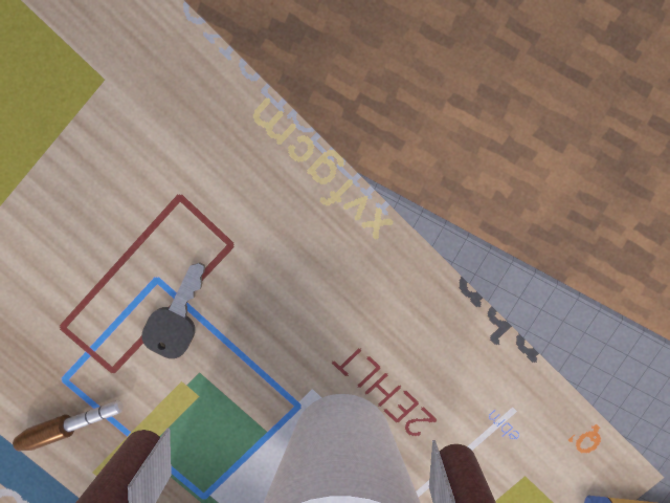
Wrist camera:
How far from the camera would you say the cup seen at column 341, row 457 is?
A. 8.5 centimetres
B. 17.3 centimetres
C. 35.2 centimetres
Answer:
B. 17.3 centimetres
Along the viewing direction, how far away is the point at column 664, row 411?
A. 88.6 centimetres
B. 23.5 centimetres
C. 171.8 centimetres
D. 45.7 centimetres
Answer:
B. 23.5 centimetres
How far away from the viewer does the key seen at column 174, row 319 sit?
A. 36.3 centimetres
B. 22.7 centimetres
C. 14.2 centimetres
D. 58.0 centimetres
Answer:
B. 22.7 centimetres
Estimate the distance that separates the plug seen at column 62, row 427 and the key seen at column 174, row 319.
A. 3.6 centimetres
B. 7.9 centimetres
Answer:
B. 7.9 centimetres
